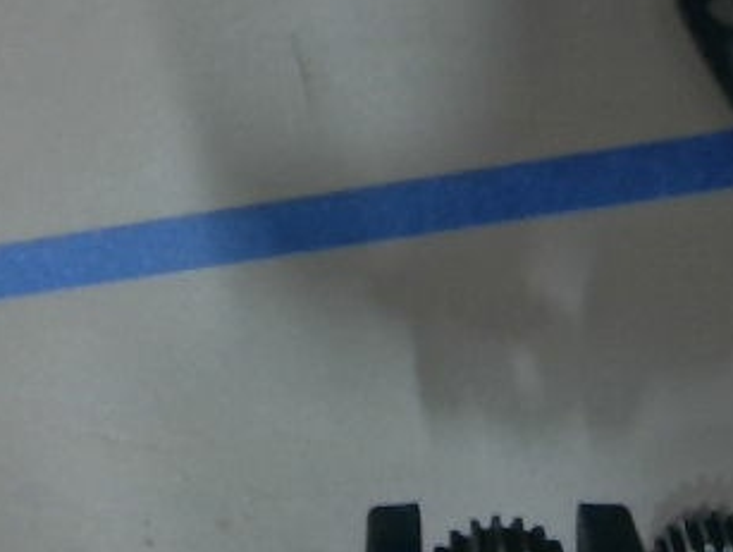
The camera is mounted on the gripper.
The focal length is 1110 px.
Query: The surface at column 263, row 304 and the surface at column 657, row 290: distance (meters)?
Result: 0.068
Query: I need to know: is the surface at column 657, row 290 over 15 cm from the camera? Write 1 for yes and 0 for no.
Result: 1
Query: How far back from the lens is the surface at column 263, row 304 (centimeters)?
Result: 19.7
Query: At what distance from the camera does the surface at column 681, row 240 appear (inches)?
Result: 7.3
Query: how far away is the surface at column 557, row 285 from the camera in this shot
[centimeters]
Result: 19.0
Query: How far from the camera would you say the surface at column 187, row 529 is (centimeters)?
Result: 21.3
